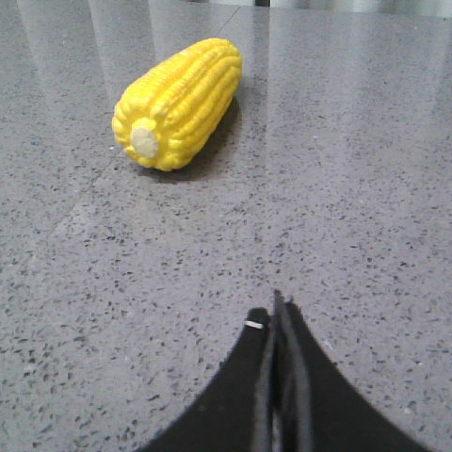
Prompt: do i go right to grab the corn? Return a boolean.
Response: false

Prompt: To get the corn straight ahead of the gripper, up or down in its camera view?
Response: up

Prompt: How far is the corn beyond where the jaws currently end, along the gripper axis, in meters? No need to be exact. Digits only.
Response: 0.15

